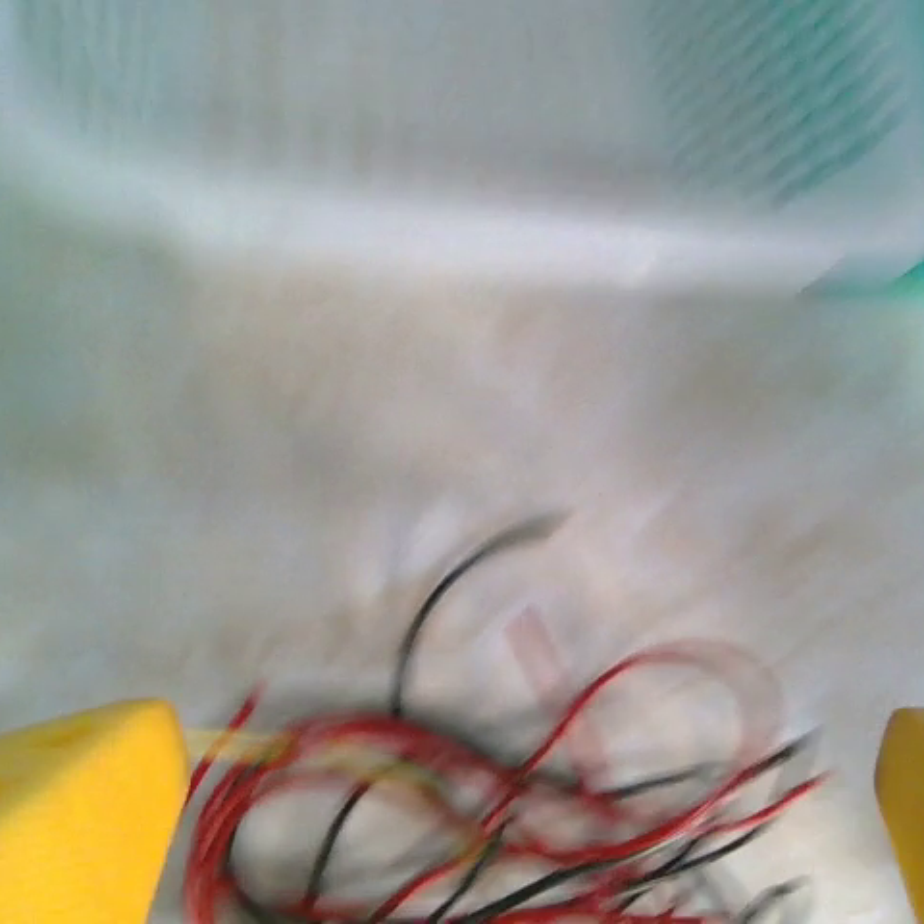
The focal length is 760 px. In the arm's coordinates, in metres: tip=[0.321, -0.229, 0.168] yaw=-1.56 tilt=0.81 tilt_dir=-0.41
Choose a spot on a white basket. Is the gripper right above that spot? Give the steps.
White basket: at (757, 143)
Spot straight below the gripper: (328, 704)
Error right in the image: about 0.134 m
Error up in the image: about 0.202 m
Image right, in the arm's axes = (cos(yaw), sin(yaw)) = (cos(-1.56), sin(-1.56)) = (0.011, -1.000)
Image up, in the arm's axes = (-sin(yaw), cos(yaw)) = (1.000, 0.011)
Move = error right * image right + error up * image up = 0.134 * (0.011, -1.000) + 0.202 * (1.000, 0.011) = (0.203, -0.132) m
Goal = tip + move = (0.321, -0.229) + (0.203, -0.132) = (0.524, -0.361) m
Length of the move = sqrt(0.203^2 + (-0.132)^2) = 0.242 m
Lined up (within 0.02 m)? 0.242 >= 0.02, so no
